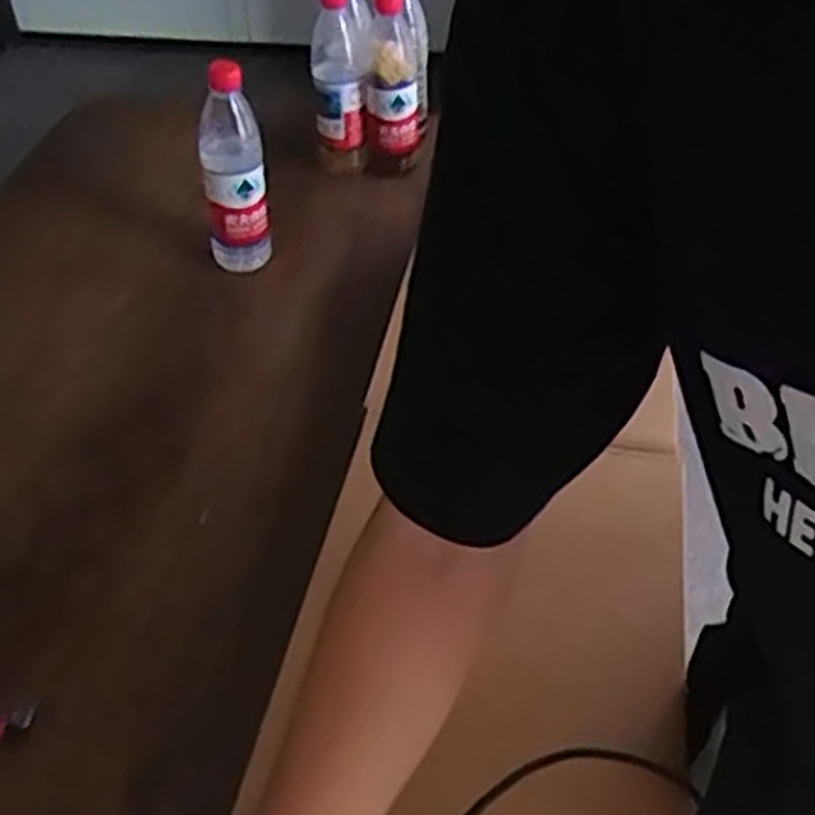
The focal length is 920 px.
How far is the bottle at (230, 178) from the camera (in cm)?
98.9
